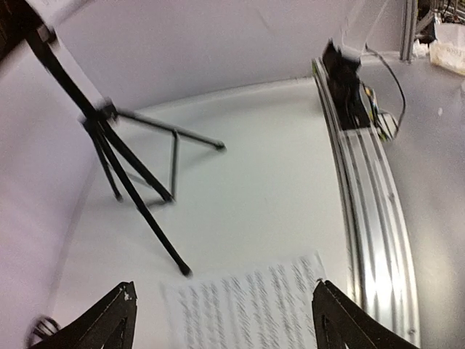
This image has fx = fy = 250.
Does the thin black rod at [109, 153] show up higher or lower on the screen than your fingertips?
Higher

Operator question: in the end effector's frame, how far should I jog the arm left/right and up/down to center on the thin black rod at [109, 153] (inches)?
7.0 inches to the left, then 1.5 inches down

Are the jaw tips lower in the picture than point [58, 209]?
Yes

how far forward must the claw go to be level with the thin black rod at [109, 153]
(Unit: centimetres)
26.6 centimetres

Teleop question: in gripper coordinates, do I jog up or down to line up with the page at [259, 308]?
Down

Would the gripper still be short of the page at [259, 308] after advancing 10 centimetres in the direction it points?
Yes

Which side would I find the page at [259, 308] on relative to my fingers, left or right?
Right

